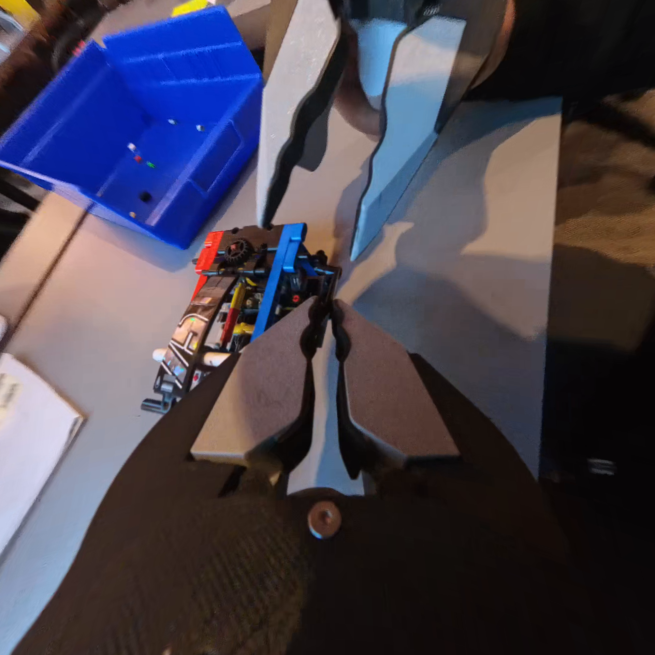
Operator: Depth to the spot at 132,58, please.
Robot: about 14.0 inches
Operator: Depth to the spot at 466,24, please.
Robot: about 4.3 inches
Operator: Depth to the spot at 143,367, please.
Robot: about 10.4 inches
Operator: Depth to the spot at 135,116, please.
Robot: about 16.9 inches
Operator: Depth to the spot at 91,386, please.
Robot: about 11.0 inches
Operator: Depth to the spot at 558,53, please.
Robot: about 7.4 inches
